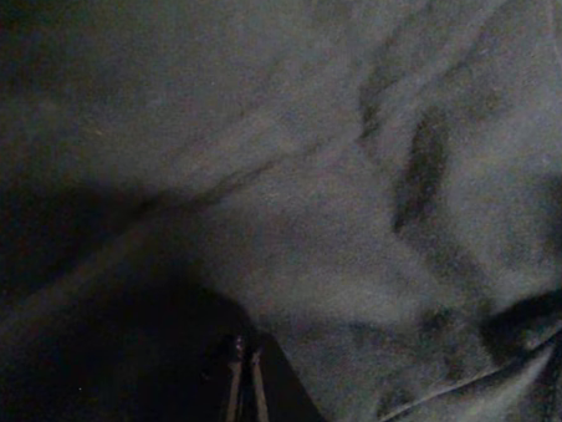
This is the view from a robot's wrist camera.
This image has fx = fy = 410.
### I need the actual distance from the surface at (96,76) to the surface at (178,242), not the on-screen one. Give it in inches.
1.9 inches

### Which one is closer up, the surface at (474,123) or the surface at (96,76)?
The surface at (96,76)

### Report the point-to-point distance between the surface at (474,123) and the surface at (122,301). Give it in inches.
4.4 inches

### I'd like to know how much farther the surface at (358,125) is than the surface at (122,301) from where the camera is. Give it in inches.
1.1 inches

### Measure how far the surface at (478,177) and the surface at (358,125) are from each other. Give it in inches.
1.5 inches

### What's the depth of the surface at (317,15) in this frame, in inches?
4.9 inches

